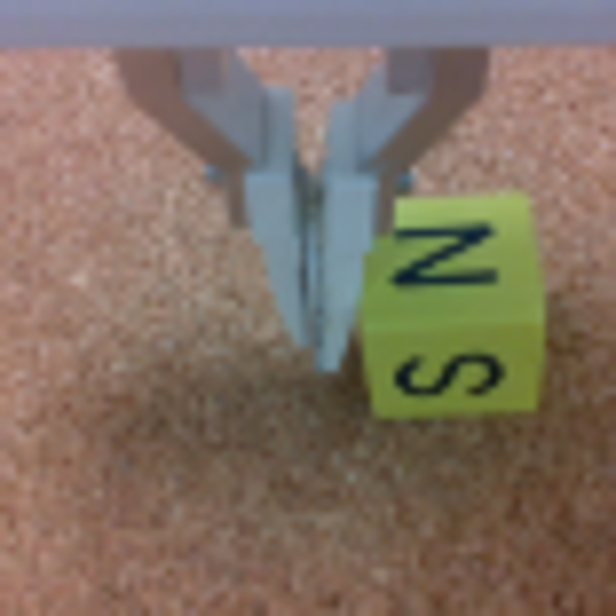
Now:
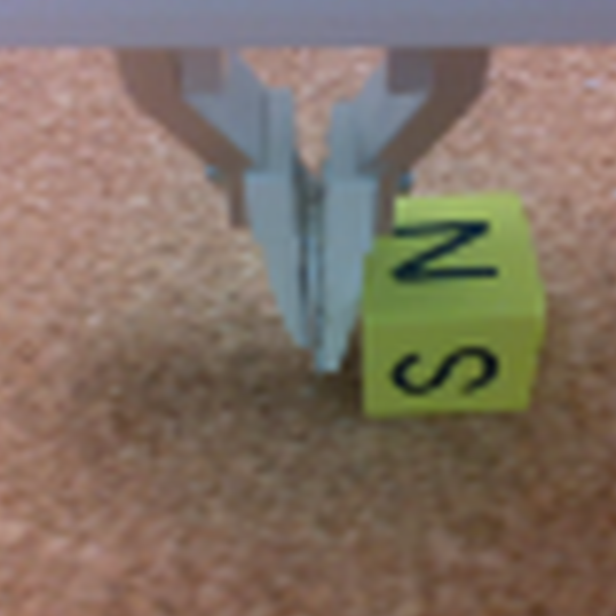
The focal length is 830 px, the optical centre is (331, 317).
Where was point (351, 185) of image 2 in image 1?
moved
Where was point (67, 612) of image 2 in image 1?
out of view
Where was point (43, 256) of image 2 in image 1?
out of view
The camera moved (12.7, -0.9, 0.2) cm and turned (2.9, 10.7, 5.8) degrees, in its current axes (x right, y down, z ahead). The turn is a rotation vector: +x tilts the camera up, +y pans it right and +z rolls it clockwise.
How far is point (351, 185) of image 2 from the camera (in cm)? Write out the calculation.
Match in image 1: it moved, so can't triangulate
Estimated depth: about 14.0 cm
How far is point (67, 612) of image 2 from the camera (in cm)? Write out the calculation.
Match in image 1: out of view, so can't triangulate
Estimated depth: about 15.8 cm
